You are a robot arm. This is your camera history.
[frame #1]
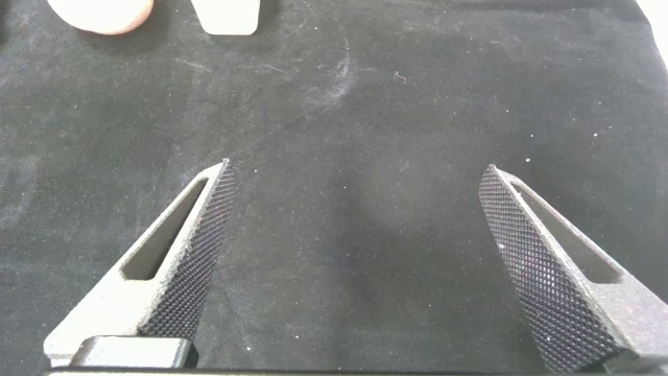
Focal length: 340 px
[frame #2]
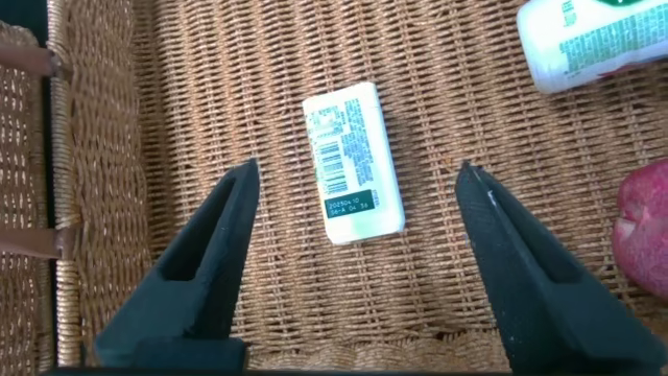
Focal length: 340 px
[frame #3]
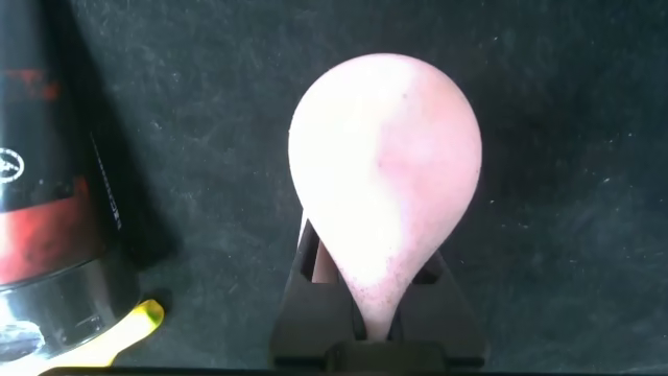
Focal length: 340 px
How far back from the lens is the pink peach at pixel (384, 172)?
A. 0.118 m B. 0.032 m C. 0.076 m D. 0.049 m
C
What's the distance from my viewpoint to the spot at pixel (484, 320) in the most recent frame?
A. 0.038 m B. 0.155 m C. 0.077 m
B
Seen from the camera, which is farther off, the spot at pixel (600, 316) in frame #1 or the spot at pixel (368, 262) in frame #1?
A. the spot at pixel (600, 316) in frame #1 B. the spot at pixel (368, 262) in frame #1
B
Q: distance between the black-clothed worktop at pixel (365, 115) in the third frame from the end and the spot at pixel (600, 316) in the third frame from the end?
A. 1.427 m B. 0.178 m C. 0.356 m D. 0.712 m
B
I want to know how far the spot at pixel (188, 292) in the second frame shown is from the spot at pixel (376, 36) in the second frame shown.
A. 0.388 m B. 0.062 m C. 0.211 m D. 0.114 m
C
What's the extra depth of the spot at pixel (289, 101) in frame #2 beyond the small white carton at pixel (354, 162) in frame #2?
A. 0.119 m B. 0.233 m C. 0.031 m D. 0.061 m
D
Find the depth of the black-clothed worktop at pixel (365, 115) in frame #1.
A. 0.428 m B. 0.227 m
B
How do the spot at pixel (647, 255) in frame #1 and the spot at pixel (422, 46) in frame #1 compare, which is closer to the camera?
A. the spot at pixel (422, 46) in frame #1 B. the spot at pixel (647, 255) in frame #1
B
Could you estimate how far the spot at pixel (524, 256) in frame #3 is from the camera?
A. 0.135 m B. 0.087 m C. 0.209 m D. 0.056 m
A
